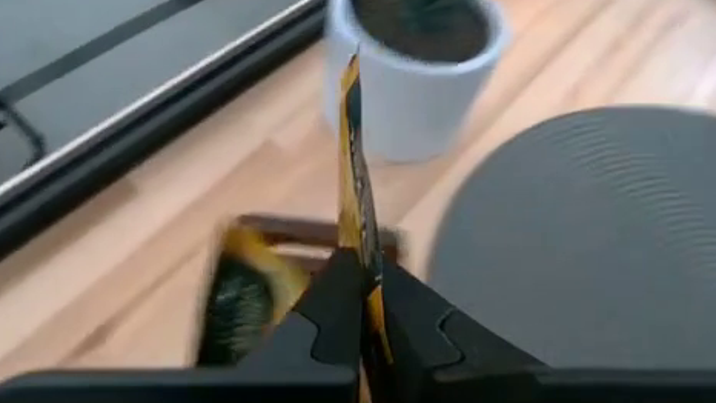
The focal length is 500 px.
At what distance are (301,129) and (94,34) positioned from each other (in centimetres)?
145.9

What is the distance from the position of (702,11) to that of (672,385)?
1.710ft

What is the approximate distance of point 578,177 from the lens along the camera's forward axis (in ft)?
1.042

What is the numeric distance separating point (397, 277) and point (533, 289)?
20.4cm

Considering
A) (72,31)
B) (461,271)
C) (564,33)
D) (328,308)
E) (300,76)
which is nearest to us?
(328,308)

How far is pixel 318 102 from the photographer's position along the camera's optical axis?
32.1 centimetres

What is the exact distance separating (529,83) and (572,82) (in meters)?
0.034

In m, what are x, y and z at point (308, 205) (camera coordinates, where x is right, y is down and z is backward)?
(-0.029, 0.002, -0.279)

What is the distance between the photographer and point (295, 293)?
0.189 m

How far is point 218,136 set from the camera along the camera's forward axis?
0.966 feet

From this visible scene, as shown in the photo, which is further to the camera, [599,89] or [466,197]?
[599,89]

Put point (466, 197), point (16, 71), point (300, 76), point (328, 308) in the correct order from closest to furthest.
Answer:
point (328, 308) < point (466, 197) < point (300, 76) < point (16, 71)

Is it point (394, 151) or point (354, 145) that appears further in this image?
point (394, 151)

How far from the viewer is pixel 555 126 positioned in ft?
1.114

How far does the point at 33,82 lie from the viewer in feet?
4.309

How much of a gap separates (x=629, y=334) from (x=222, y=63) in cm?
27.4

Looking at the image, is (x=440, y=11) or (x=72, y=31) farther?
(x=72, y=31)

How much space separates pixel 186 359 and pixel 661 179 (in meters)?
0.300

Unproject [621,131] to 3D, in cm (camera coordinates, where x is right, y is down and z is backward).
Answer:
(17.5, -4.7, -34.6)

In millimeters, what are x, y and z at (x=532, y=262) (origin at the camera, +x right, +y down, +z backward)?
(94, 33, -280)

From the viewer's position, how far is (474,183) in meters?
0.303

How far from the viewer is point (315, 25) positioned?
13.56 inches

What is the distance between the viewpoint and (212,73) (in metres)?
0.300
